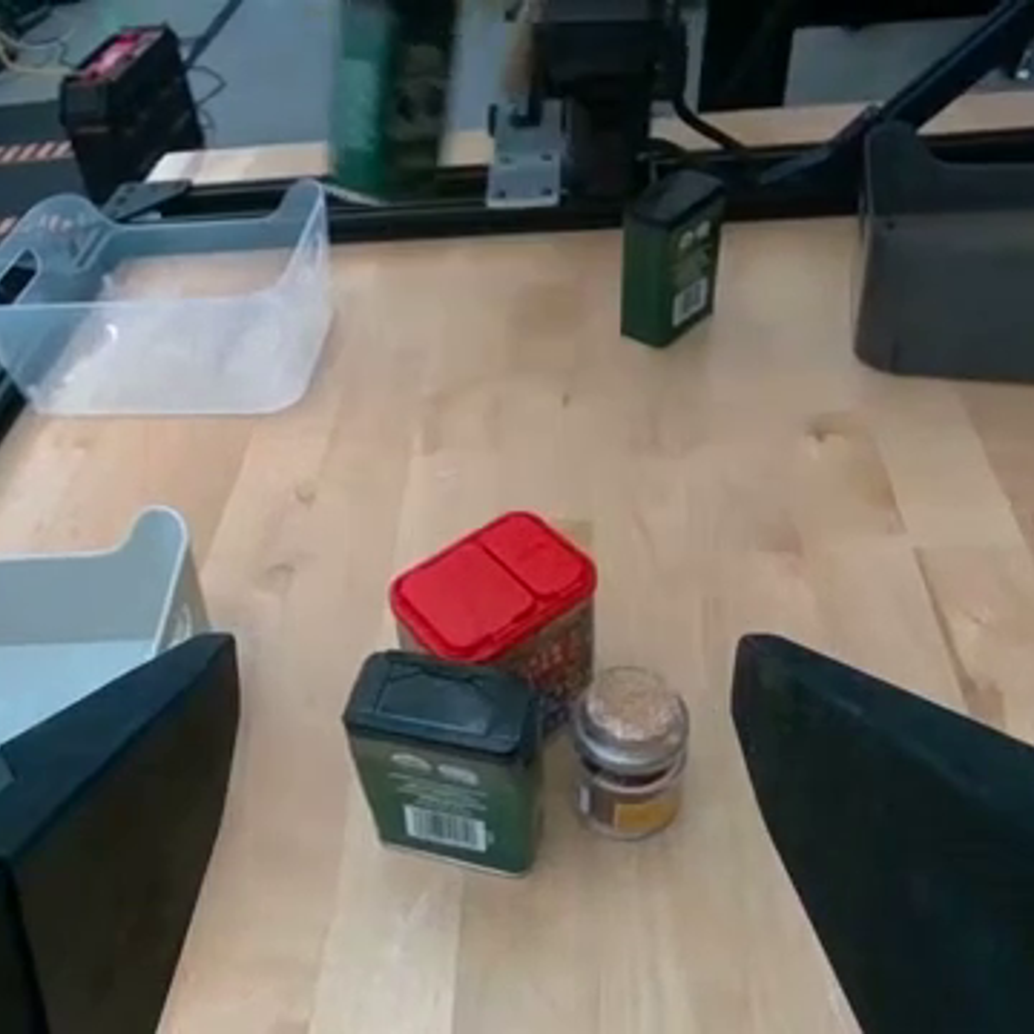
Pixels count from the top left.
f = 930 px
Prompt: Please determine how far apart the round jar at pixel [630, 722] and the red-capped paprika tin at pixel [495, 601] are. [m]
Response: ~0.059 m

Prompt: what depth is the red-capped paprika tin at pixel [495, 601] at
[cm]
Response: ~31.7 cm

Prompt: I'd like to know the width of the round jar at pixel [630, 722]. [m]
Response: ~0.034 m

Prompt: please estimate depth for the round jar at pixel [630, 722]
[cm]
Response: ~30.1 cm

